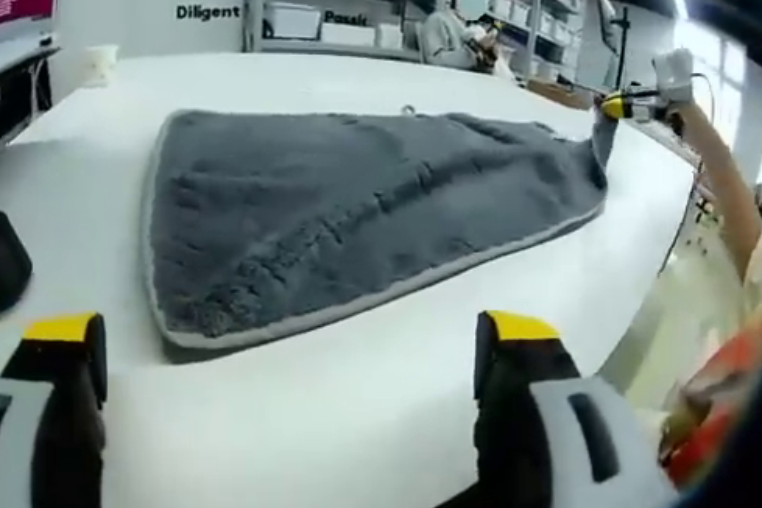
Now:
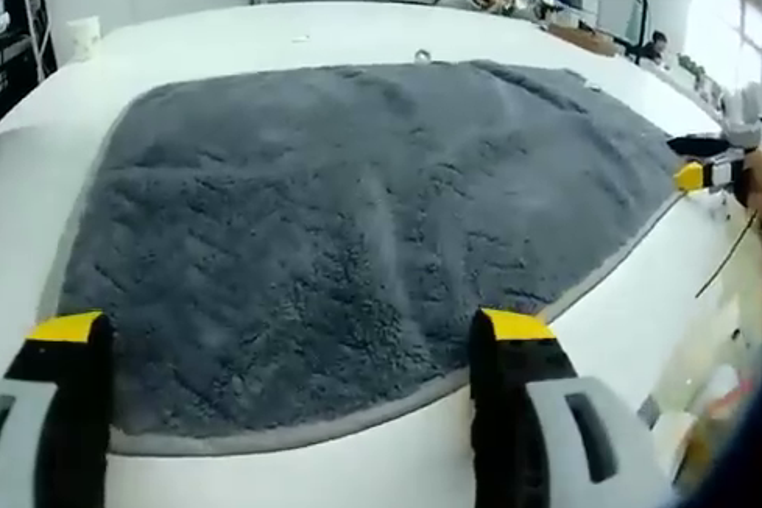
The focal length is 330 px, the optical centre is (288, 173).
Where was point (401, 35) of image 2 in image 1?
[387, 89]
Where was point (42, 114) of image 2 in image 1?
[71, 129]
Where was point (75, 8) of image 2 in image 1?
[79, 35]
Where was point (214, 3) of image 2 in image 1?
[209, 46]
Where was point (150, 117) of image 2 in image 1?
[190, 135]
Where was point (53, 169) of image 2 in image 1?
[98, 173]
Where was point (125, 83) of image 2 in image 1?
[149, 110]
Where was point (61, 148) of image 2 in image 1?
[101, 157]
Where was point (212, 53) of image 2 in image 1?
[225, 94]
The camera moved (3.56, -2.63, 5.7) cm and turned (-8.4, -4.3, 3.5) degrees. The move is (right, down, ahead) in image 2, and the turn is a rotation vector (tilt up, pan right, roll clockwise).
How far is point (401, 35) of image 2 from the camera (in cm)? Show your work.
Match in image 1: (387, 89)
Lens distortion: too large to triangulate
Depth by eye ≈ 56.2 cm
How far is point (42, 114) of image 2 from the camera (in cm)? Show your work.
Match in image 1: (71, 129)
Lens distortion: too large to triangulate
Depth by eye ≈ 32.0 cm
